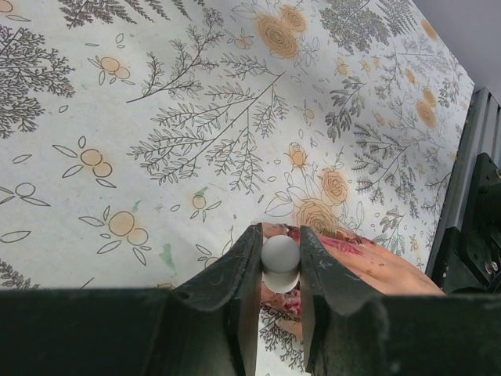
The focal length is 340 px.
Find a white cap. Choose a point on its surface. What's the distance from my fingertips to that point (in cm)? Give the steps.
Where the fingertips would meet: at (279, 234), depth ≈ 14.9 cm
White cap: at (280, 257), depth ≈ 12.6 cm
Ahead = object depth - fingertip depth = 12.6 - 14.9 = -2.3 cm
Right of the fingertips ≈ 0.1 cm
Down from the fingertips ≈ 0.6 cm
Total distance = √(ahead² + right² + down²) = √((-2.3)² + 0.1² + 0.6²) = 2.4 cm
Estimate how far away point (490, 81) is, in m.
0.593
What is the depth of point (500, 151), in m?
0.511
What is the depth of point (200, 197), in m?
0.193
